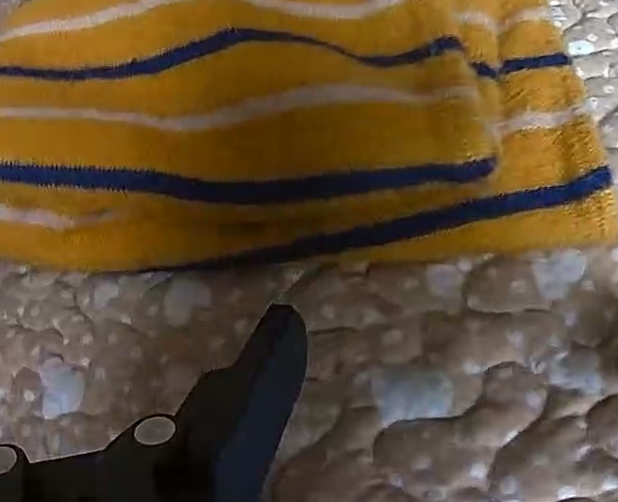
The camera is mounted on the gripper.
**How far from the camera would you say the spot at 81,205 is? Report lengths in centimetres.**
That's 15.7 cm.

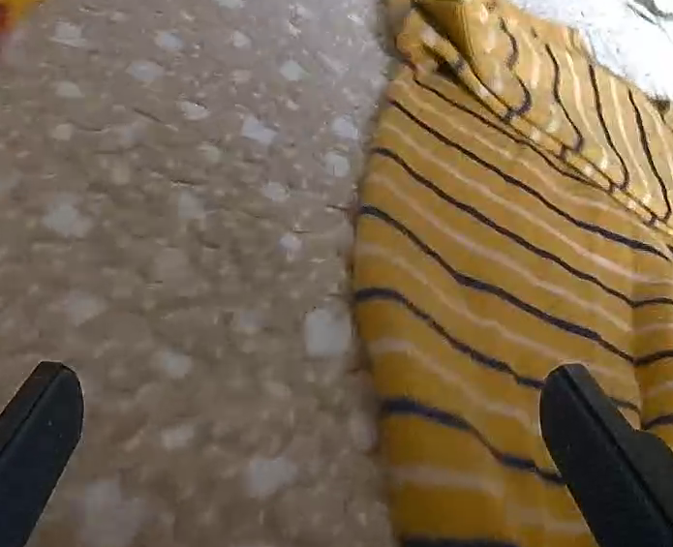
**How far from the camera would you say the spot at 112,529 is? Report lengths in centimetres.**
That's 13.5 cm.

